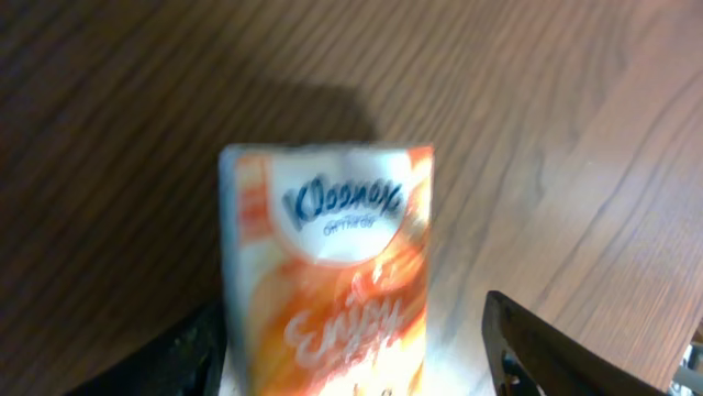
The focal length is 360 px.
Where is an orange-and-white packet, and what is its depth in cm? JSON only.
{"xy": [325, 204], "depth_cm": 7.7}
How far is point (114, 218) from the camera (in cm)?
8.4
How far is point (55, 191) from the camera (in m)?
0.078
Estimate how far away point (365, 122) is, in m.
0.114
